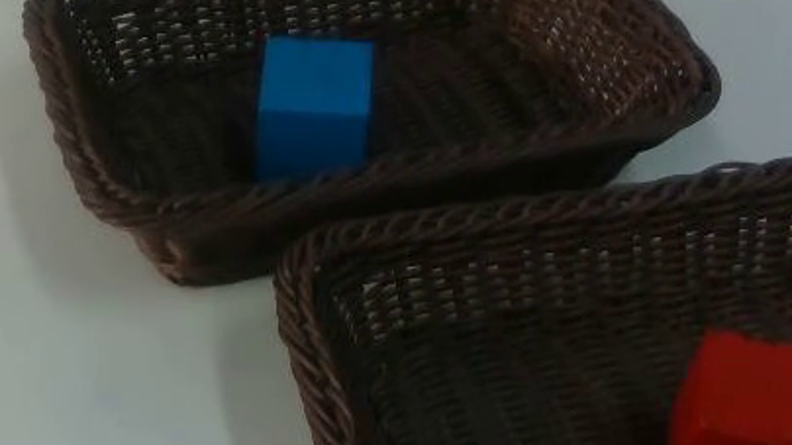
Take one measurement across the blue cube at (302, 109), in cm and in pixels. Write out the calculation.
Actual size ≈ 4.8 cm
Opposite edges: (260, 107), (370, 113)
Size in pixels = sqrt((370 - 260)^2 + (113 - 107)^2) = 110 px
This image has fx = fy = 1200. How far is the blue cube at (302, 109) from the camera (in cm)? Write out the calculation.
Distance from the camera = focal length * actual size / size in pixels = 1200 * 4.8 / 110 = 52.4 cm
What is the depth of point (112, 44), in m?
0.609
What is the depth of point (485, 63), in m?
0.634
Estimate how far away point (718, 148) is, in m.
0.611
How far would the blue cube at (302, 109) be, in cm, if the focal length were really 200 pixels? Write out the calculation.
Distance from the camera = focal length * actual size / size in pixels = 200 * 4.8 / 110 = 8.7 cm
